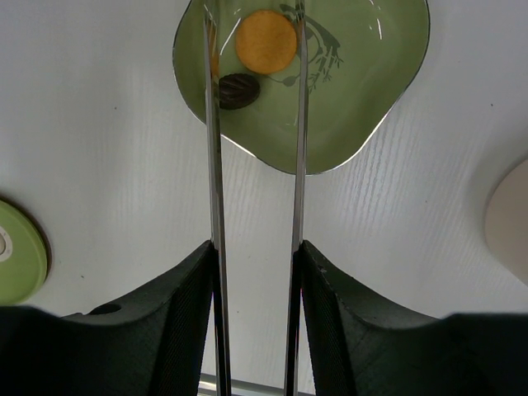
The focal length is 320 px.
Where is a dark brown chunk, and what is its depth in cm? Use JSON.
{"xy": [238, 91], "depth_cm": 22.9}
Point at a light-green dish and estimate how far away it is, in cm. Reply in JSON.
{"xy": [355, 91], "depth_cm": 23.6}
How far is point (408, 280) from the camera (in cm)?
28.5
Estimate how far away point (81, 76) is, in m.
0.25
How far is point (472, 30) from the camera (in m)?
0.22
